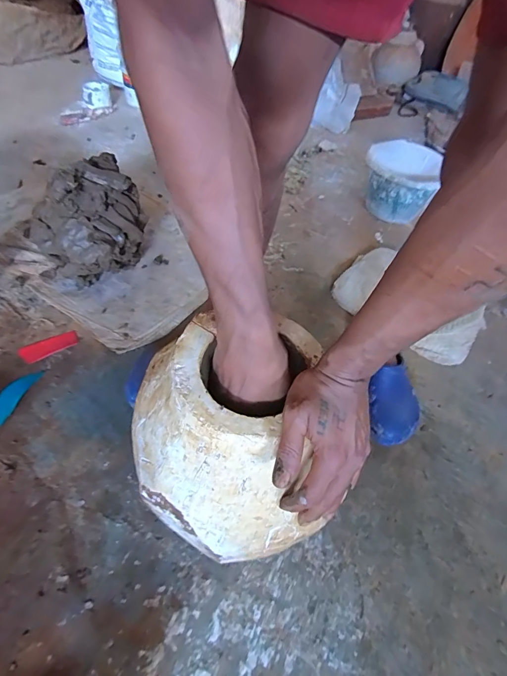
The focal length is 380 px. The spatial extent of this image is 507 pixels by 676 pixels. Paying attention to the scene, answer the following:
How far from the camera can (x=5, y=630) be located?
0.51 metres

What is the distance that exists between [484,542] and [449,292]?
57.6 cm

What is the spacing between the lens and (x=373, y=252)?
3.412 feet

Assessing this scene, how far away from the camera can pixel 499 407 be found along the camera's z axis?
2.569 ft

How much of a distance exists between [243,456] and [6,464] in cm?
50.2

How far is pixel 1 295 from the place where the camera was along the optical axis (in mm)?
861

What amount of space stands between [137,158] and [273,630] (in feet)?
4.53

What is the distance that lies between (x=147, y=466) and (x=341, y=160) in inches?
53.14

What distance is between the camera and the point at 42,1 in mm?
1662

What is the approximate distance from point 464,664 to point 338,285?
72.2 centimetres

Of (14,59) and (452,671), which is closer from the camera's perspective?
(452,671)

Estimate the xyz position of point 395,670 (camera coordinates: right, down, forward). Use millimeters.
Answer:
(194, 452, 515)

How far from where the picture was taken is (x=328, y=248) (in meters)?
1.07

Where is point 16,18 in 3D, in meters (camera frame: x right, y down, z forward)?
(-1.005, -1.356, 1.606)

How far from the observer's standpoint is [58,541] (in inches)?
22.79

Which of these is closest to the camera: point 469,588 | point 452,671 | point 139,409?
point 139,409

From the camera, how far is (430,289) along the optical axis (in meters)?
0.26

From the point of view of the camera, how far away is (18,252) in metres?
0.95

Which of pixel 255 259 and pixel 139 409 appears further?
pixel 139 409

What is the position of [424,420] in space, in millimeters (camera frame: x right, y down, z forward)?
(346, 167, 767)

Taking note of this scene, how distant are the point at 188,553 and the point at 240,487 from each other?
29.2cm

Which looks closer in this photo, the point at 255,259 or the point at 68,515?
the point at 255,259

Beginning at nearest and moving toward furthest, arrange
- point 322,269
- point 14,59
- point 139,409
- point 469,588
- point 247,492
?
point 247,492 < point 139,409 < point 469,588 < point 322,269 < point 14,59
